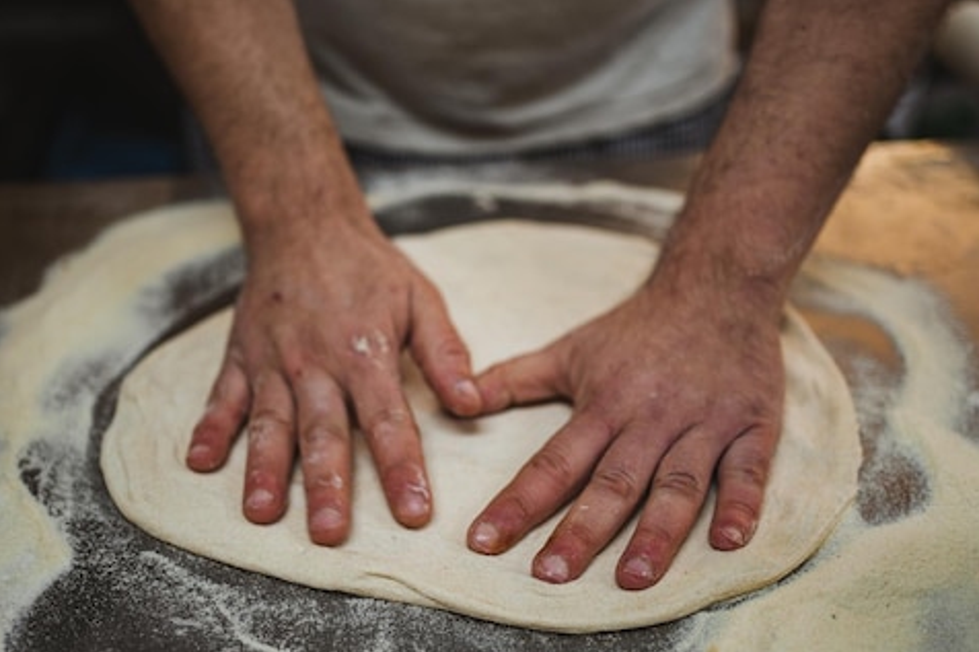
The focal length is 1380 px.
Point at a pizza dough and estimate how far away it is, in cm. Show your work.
Location: (484, 455)
Opposite edges: (101, 455), (854, 449)
Apparent span = sqrt((854 - 101)^2 + (455 - 449)^2) = 753 px
Real span: about 41.0 cm
Distance = focal length * real span / apparent span = 1380 * 41.0 / 753 = 75.1 cm
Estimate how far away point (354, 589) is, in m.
0.683
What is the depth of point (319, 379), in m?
0.775
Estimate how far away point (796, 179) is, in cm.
78.9
